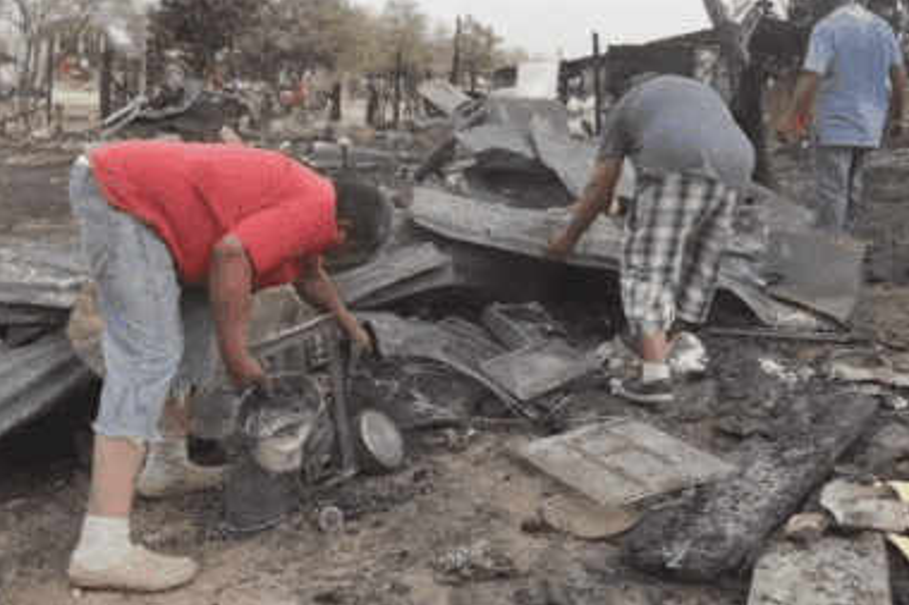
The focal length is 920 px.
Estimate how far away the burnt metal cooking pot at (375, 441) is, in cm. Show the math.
Opposite edges: (376, 409), (376, 474)
Physical size: about 23.7 cm
Apparent size = 474 - 409 = 65 px
Depth = focal length * physical size / apparent size = 920 * 23.7 / 65 = 335.4 cm
